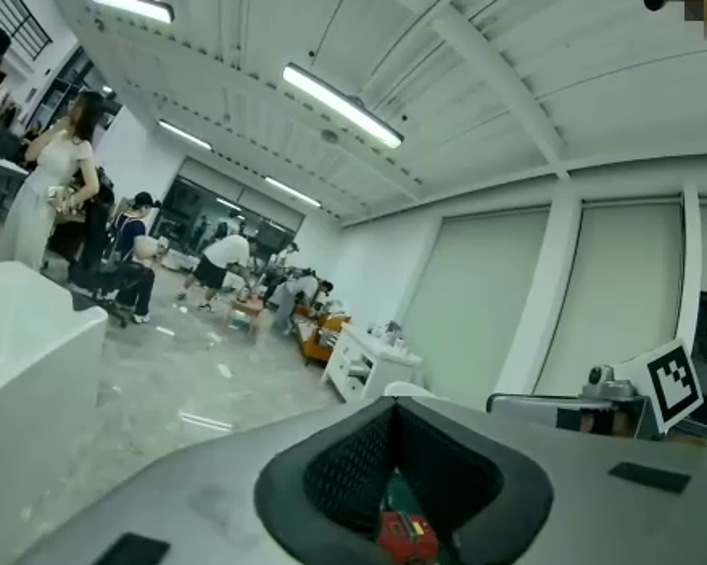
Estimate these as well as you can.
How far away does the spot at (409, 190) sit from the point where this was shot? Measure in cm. 305.8 centimetres
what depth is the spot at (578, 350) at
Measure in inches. 46.2 inches
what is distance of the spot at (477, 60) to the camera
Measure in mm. 999 millimetres
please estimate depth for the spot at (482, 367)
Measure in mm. 1804 millimetres
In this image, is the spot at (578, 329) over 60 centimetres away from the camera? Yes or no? yes
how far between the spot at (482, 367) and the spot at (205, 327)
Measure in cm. 318.1 centimetres
